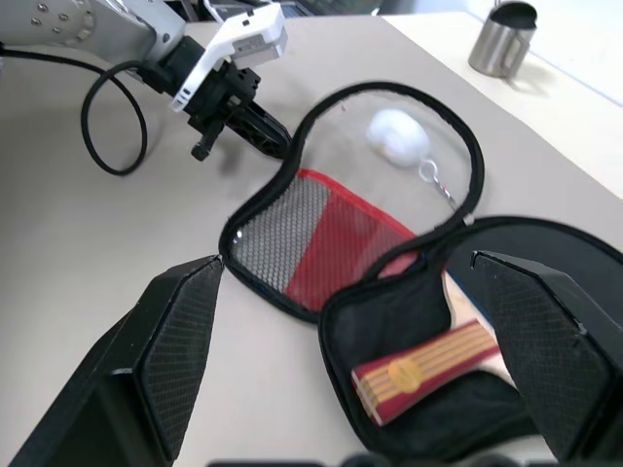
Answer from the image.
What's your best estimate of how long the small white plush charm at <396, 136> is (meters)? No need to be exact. It's about 0.07 meters long.
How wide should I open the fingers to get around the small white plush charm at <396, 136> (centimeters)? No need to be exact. roughly 5 centimeters
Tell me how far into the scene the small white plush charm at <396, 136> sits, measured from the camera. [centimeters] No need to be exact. 37 centimeters or so.
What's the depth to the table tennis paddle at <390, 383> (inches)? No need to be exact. Around 8 inches.
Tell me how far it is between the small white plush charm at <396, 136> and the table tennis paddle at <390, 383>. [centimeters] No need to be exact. They're about 24 centimeters apart.
